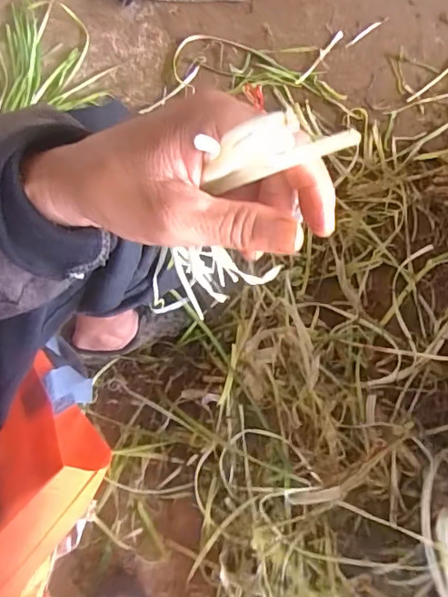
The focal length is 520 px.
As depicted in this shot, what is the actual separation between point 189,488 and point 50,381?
268 mm

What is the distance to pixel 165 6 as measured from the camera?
34.28 inches

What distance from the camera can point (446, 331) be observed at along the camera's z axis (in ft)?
2.447

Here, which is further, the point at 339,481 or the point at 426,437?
the point at 426,437

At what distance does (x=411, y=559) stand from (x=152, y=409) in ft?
1.162

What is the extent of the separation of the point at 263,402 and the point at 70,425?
23.7 centimetres

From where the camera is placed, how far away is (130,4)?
86.3 centimetres

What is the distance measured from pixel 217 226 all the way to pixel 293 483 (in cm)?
49.8

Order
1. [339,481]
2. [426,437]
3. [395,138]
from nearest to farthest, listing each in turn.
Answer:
[339,481]
[426,437]
[395,138]

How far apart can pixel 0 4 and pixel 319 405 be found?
872 mm

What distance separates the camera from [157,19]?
2.868 feet

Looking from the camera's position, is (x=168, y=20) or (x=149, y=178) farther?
(x=168, y=20)

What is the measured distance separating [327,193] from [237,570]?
1.967ft

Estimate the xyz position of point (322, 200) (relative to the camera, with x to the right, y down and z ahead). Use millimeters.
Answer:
(40, -41, 209)

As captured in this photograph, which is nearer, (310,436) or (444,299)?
(310,436)

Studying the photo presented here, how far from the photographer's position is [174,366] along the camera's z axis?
73.8 cm

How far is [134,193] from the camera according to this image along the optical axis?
21.1 centimetres

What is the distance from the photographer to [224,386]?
68.1cm

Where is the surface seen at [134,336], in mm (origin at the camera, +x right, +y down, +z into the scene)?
(-113, 43, 670)

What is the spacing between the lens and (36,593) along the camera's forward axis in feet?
1.903

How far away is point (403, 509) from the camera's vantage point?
687mm

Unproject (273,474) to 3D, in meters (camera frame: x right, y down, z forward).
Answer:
(0.058, 0.206, 0.682)

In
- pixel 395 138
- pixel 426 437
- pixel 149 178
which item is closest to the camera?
pixel 149 178
